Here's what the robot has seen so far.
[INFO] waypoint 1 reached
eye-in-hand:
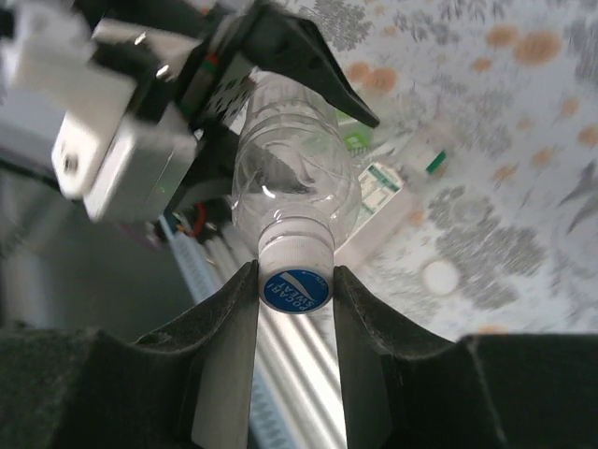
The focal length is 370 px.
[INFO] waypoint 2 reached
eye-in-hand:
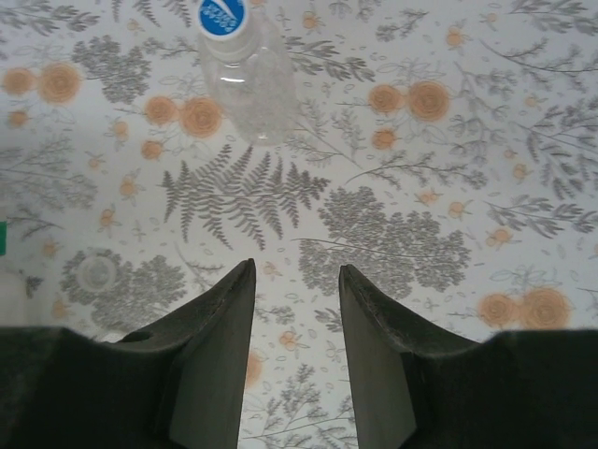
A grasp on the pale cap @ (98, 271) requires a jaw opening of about four centimetres.
